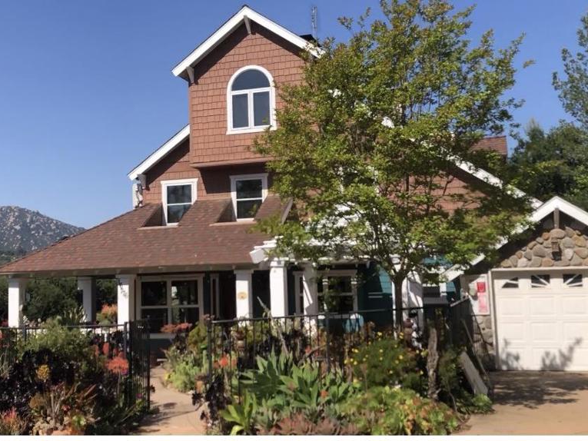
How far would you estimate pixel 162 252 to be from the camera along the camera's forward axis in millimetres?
16197

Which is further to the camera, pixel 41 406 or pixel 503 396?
pixel 503 396

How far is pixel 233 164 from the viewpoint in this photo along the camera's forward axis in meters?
18.1

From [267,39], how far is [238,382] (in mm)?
12166

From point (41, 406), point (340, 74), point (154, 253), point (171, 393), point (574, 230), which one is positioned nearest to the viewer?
point (41, 406)

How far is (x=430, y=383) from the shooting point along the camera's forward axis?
8910mm

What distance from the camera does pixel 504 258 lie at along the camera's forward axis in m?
14.2

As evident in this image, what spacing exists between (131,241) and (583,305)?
1148 centimetres

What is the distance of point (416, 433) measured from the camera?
7839mm

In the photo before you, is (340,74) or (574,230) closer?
(340,74)

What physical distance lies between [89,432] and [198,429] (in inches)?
55.0

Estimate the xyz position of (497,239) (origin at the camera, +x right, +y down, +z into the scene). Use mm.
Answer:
(3175, 293, 9850)

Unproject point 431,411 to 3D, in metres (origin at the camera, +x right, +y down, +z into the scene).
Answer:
(1.78, 2.47, 8.18)

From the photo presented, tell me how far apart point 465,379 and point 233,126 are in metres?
10.5

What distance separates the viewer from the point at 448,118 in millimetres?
9348

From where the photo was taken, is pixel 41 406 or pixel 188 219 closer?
pixel 41 406

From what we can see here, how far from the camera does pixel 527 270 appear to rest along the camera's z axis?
1406cm

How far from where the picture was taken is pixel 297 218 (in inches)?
426

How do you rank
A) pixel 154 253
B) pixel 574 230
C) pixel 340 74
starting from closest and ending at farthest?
pixel 340 74 → pixel 574 230 → pixel 154 253

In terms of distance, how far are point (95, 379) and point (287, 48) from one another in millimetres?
11867

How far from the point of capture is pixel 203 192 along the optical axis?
62.4 ft

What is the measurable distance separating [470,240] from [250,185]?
32.8ft

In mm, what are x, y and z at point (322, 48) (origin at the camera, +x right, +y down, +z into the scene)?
(480, -2915, 10665)
